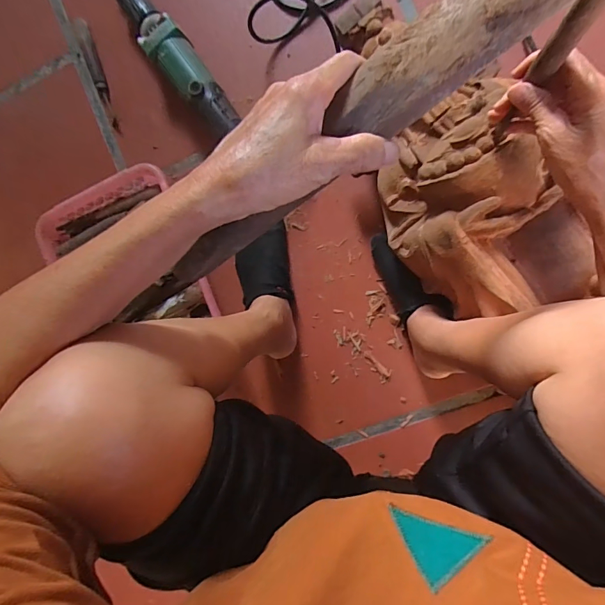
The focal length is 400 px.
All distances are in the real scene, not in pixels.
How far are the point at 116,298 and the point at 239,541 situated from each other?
19.6cm

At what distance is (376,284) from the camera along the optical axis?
629 millimetres

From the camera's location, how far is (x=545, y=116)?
0.342m

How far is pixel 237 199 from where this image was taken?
0.236 meters

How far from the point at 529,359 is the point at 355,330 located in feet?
1.202

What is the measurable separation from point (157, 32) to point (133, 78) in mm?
102

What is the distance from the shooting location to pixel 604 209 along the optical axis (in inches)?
13.02

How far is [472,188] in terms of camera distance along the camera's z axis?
1.428 ft

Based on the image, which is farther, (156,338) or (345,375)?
(345,375)

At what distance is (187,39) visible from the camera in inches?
24.63

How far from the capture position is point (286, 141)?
233mm

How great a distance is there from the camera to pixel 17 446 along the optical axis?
212mm

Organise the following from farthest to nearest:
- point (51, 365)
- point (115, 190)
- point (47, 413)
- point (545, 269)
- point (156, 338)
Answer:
1. point (115, 190)
2. point (545, 269)
3. point (156, 338)
4. point (51, 365)
5. point (47, 413)

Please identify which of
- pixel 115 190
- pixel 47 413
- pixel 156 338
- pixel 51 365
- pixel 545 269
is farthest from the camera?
pixel 115 190

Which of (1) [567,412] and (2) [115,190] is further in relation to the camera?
(2) [115,190]

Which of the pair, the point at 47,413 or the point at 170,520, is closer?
the point at 47,413

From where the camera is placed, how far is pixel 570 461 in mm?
231

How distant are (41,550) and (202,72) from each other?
0.630 m

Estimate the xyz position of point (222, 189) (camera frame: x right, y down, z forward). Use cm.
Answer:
(-4.6, -6.5, 23.1)

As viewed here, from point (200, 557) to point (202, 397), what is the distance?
11.0 cm

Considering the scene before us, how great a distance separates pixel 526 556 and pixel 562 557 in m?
0.022

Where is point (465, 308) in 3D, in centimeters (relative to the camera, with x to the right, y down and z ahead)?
(20.1, 0.7, 49.8)

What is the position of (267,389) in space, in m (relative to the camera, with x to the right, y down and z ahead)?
(-0.060, 0.145, 0.677)
